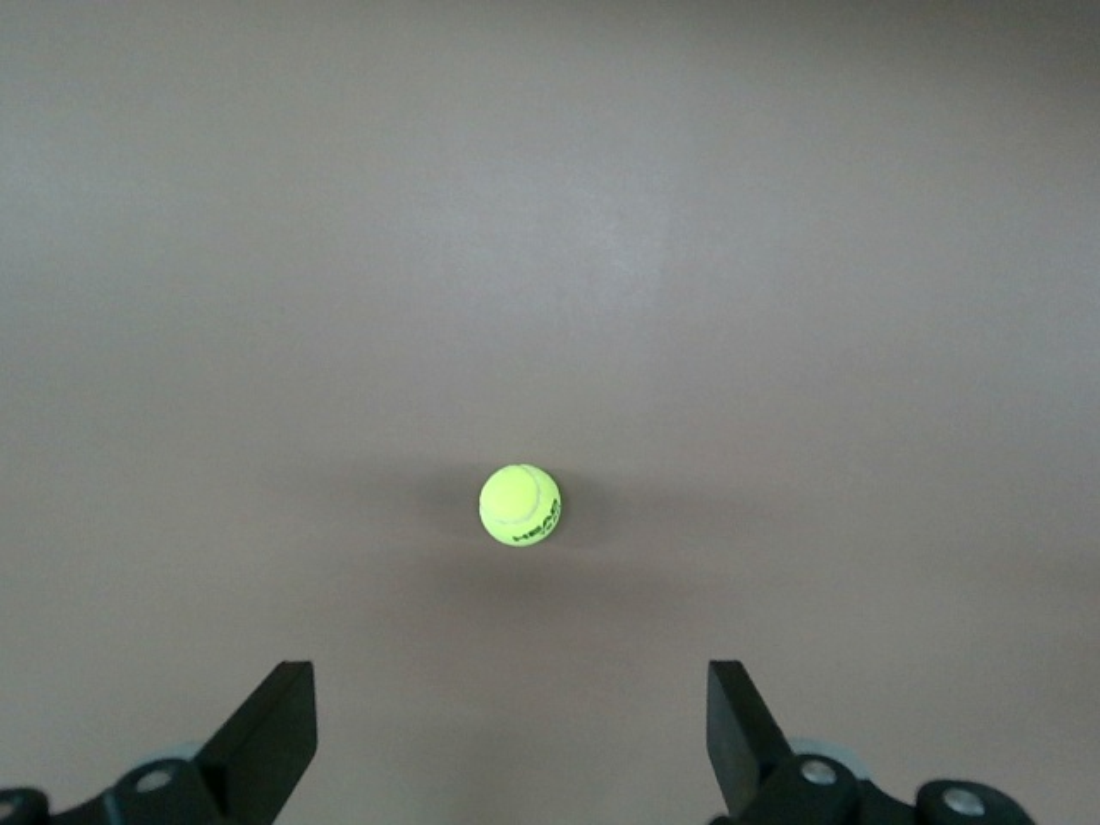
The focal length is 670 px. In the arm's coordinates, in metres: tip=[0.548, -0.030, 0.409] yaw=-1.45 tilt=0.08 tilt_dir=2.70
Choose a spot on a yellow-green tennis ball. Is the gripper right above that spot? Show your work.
Yellow-green tennis ball: pixel (521, 499)
Going straight down, the gripper lands at: (563, 419)
Offset right in the picture ≈ -0.032 m
Offset up in the picture ≈ -0.055 m
Picture right, in the arm's axes = (cos(yaw), sin(yaw)) = (cos(-1.45), sin(-1.45)) = (0.121, -0.993)
Picture up, in the arm's axes = (-sin(yaw), cos(yaw)) = (0.993, 0.121)
Move = offset right × picture right + offset up × picture up = -0.032 × (0.121, -0.993) + (-0.055) × (0.993, 0.121) = (-0.058, 0.025) m
Goal = tip + move = (0.548, -0.030) + (-0.058, 0.025) = (0.490, -0.005) m
Distance to move = √((-0.058)² + 0.025²) = 0.063 m
Lined up (within 0.02 m)? 0.063 ≥ 0.02, so no
